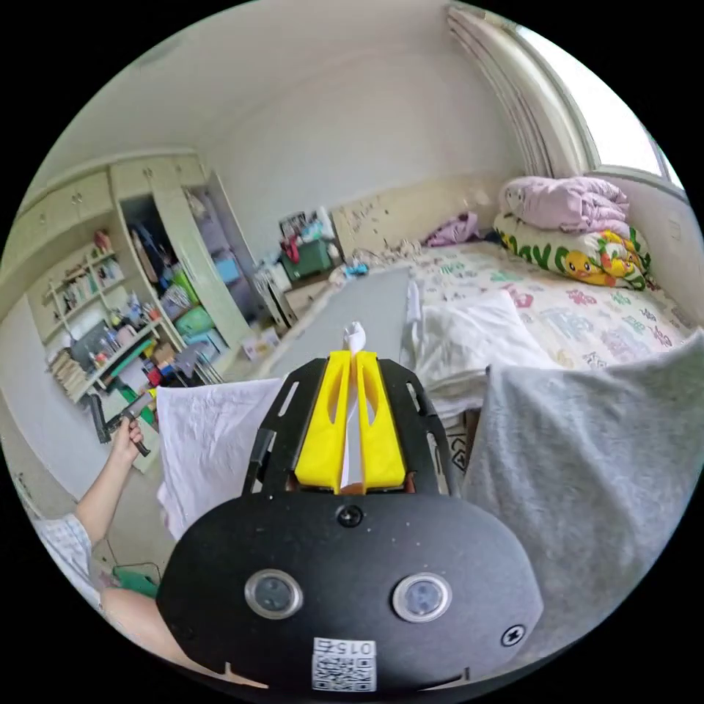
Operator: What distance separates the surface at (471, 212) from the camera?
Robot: Close to 4.2 ft.
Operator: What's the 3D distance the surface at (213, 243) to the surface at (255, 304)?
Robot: It comes to 3.4 ft.
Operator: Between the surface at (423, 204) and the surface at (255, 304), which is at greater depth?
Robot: My answer is the surface at (255, 304).
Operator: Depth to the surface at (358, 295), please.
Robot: It's 3.3 ft away.
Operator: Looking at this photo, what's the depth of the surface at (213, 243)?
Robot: Approximately 6.9 ft.
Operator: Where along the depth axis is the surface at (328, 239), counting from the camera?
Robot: Close to 6.0 ft.
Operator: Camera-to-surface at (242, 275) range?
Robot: I'd say 7.9 ft.
